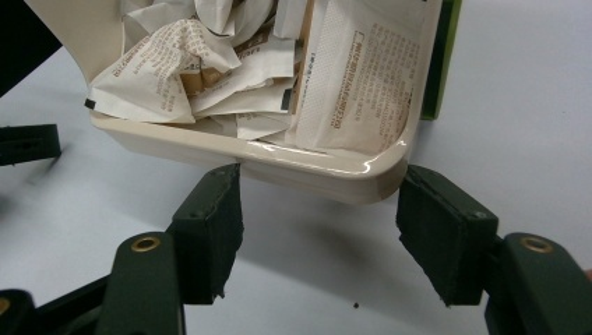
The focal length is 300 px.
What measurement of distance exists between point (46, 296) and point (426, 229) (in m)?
0.190

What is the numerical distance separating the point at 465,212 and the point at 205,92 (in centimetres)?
9.6

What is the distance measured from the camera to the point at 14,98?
291 millimetres

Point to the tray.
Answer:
(307, 170)

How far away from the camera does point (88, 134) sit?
9.01 inches

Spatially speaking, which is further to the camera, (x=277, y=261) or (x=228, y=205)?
(x=277, y=261)

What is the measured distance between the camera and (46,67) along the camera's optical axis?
0.310 metres

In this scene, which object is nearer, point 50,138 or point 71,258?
point 71,258

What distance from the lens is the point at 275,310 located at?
12.6 cm

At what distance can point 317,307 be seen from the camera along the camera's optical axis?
12.3cm

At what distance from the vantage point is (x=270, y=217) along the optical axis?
15.1 centimetres

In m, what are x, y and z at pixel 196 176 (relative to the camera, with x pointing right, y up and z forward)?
(-0.058, -0.006, 0.178)

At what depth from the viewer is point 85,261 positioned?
164 millimetres

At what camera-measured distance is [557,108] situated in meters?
0.143

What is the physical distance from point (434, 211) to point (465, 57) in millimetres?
139

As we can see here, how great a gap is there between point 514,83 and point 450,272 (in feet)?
0.441

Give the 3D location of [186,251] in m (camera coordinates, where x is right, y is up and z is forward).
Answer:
(-0.025, -0.019, 0.068)

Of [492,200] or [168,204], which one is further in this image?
[168,204]
